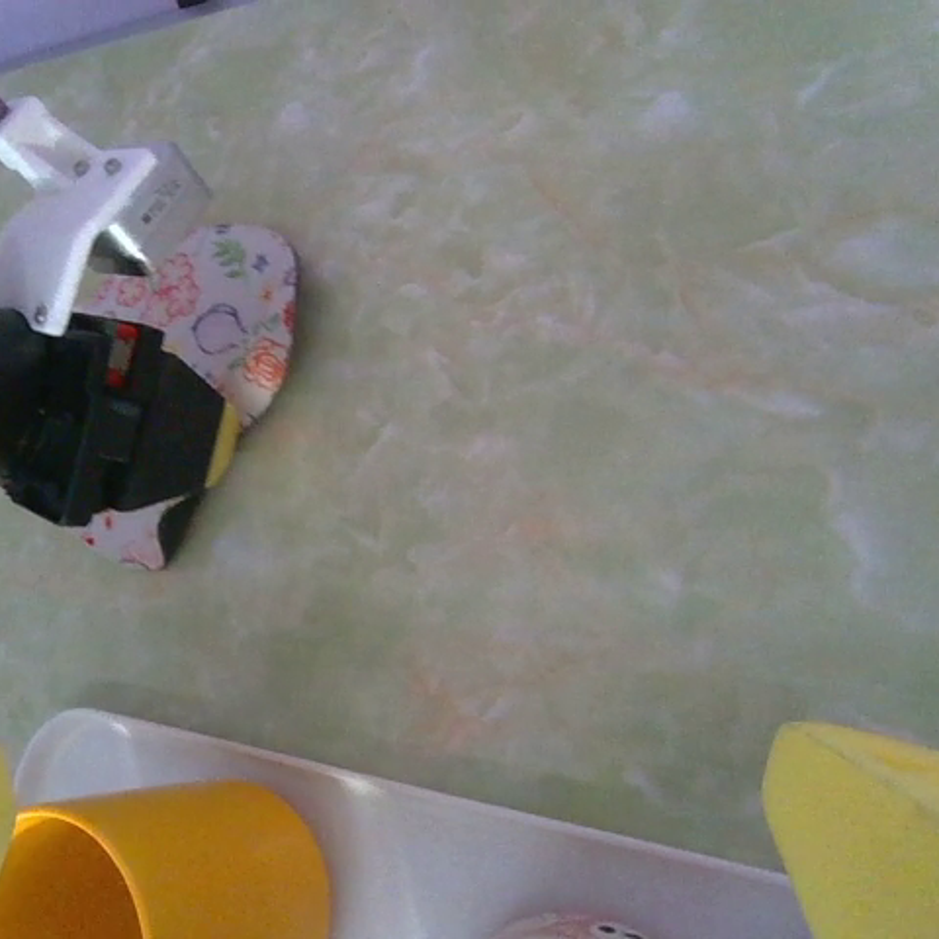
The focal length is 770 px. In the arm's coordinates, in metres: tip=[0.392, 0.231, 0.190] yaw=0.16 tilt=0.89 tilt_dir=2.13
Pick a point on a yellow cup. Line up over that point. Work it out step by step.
Yellow cup: at (204, 859)
Spot straight below the gripper: (628, 759)
Offset right in the picture ≈ -0.106 m
Offset up in the picture ≈ -0.024 m
Picture right, in the arm's axes = (cos(yaw), sin(yaw)) = (cos(0.16), sin(0.16)) = (0.987, 0.159)
Picture up, in the arm's axes = (-sin(yaw), cos(yaw)) = (-0.159, 0.987)
Move = offset right × picture right + offset up × picture up = -0.106 × (0.987, 0.159) + (-0.024) × (-0.159, 0.987) = (-0.101, -0.041) m
Target = tip + move = (0.392, 0.231) + (-0.101, -0.041) = (0.291, 0.190) m
Length of the move = √((-0.101)² + (-0.041)²) = 0.109 m
Lined up to begin with (within 0.02 m)? 0.109 ≥ 0.02, so no
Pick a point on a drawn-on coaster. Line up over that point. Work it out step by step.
Drawn-on coaster: at (222, 298)
Spot straight below the gripper: (628, 759)
Offset right in the picture ≈ -0.149 m
Offset up in the picture ≈ 0.200 m
Picture right, in the arm's axes = (cos(yaw), sin(yaw)) = (cos(0.16), sin(0.16)) = (0.987, 0.159)
Picture up, in the arm's axes = (-sin(yaw), cos(yaw)) = (-0.159, 0.987)
Move = offset right × picture right + offset up × picture up = -0.149 × (0.987, 0.159) + 0.200 × (-0.159, 0.987) = (-0.179, 0.174) m
Target = tip + move = (0.392, 0.231) + (-0.179, 0.174) = (0.213, 0.405) m
Length of the move = √((-0.179)² + 0.174²) = 0.250 m
Lined up to begin with (within 0.02 m)? 0.250 ≥ 0.02, so no
